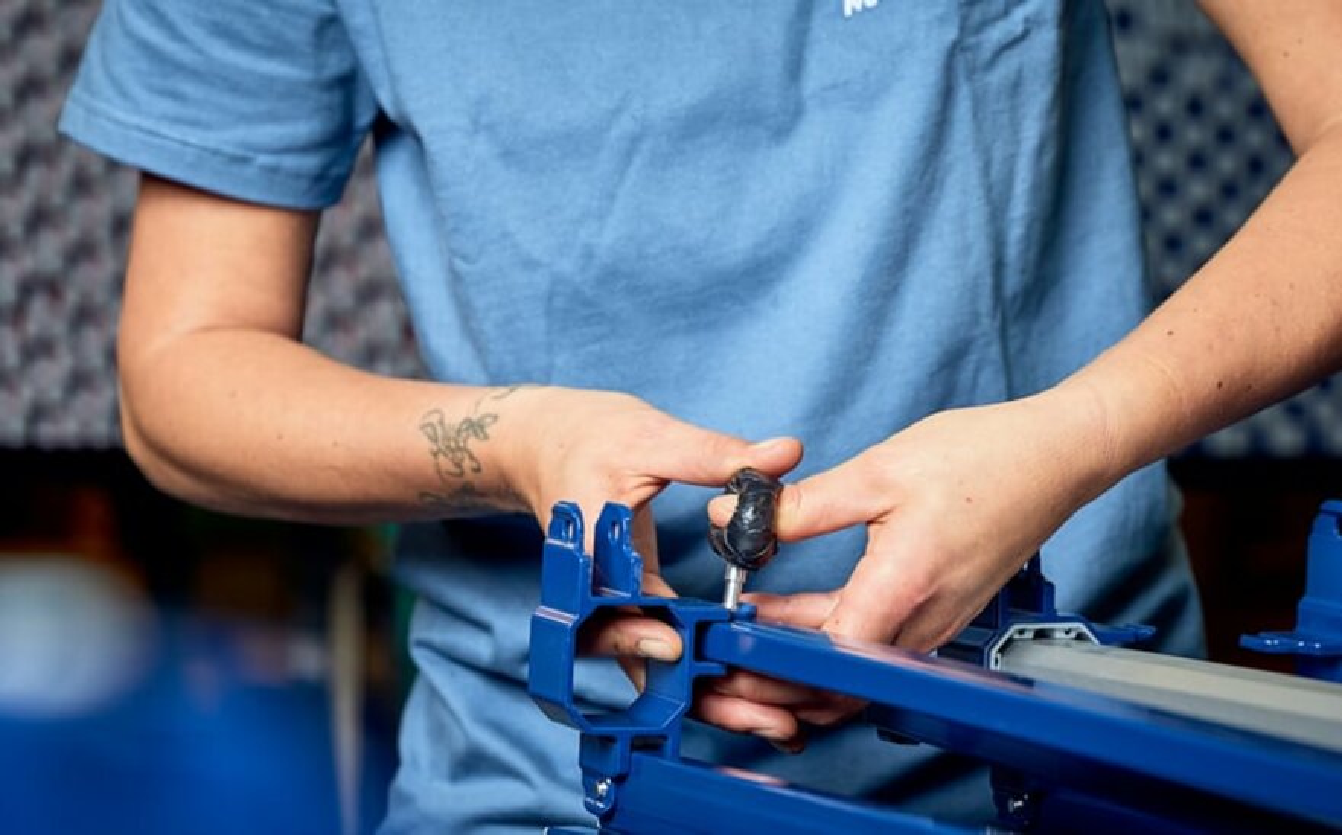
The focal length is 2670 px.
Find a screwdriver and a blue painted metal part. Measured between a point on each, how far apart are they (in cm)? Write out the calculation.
Screwdriver: pixel (747, 531), depth ≈ 112.7 cm
Blue painted metal part: pixel (561, 645), depth ≈ 108.0 cm
Offset in the image plane ≈ 8.8 cm
Depth offset = 112.7 − 108.0 = 4.7 cm
Straight-line distance = √(offset in the image plane² + depth offset²) = √(8.8² + 4.7²) = 10.0 cm
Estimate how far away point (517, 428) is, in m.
1.263
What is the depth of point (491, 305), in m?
1.418
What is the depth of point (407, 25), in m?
1.409
